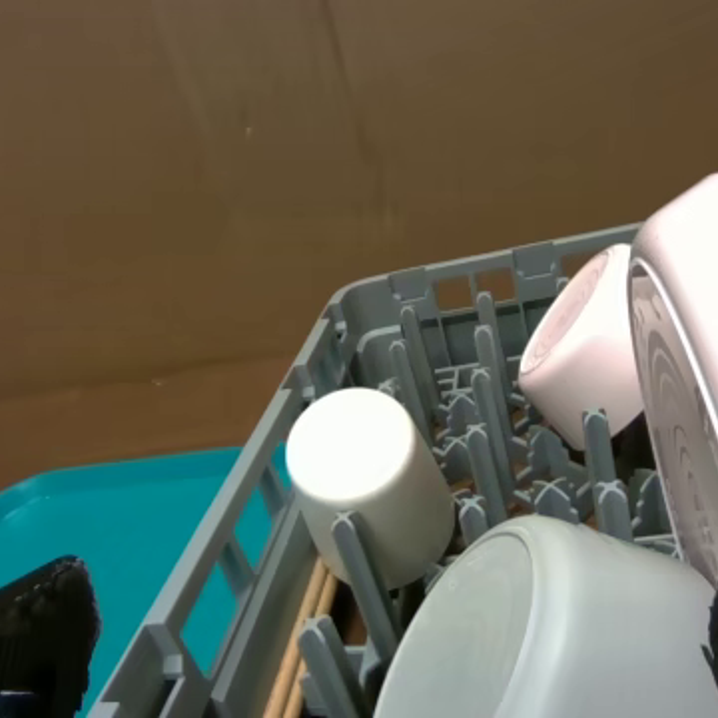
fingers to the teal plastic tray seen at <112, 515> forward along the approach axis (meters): 0.31
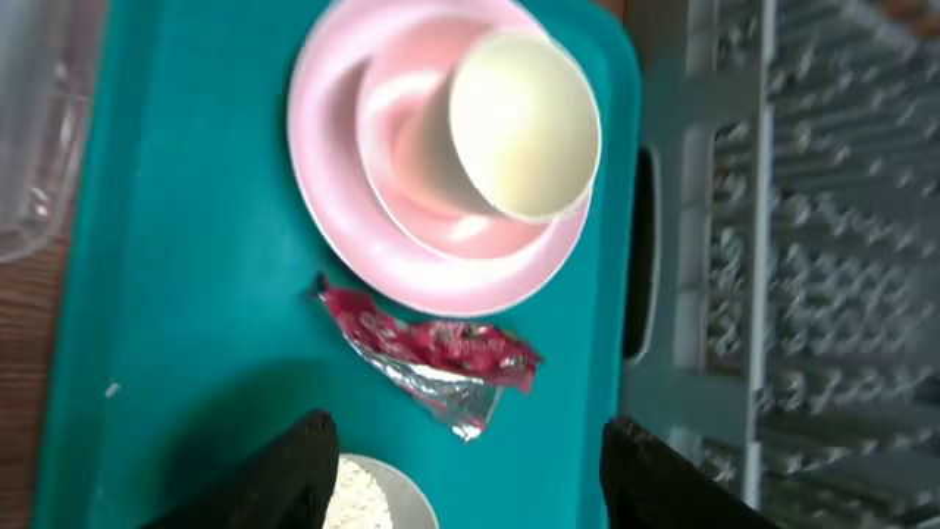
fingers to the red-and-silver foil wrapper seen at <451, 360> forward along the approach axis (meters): 0.14
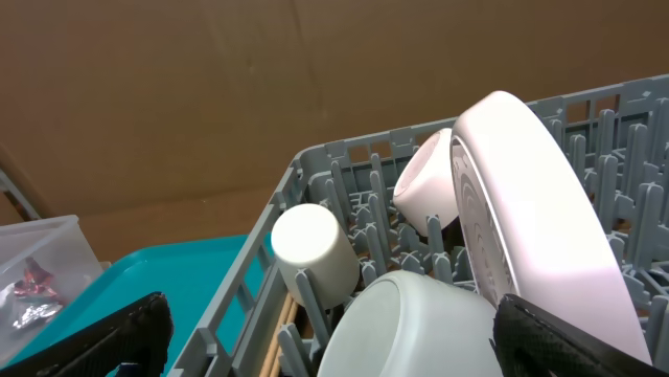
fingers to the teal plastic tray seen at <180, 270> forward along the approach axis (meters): 0.31
